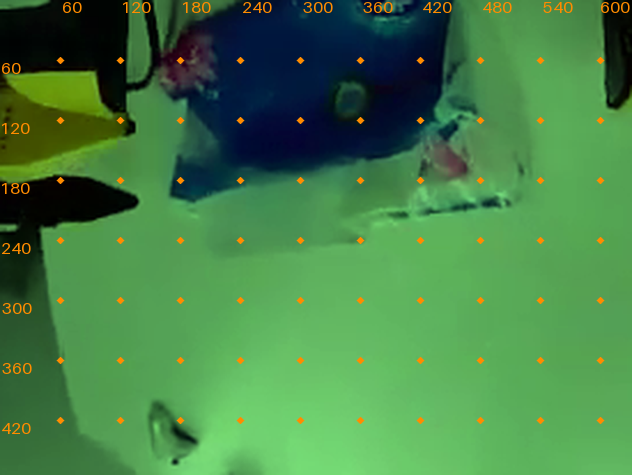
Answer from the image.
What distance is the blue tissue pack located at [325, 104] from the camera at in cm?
17.3 cm
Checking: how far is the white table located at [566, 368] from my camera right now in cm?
22.8 cm
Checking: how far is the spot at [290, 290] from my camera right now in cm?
29.3 cm
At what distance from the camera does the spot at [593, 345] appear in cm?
21.0 cm
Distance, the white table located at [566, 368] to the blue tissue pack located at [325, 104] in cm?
18.4 cm
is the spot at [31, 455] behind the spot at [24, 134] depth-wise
yes
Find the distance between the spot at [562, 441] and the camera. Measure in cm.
27.4 cm
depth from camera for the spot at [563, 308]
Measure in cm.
20.5 cm
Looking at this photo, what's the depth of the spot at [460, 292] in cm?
23.0 cm
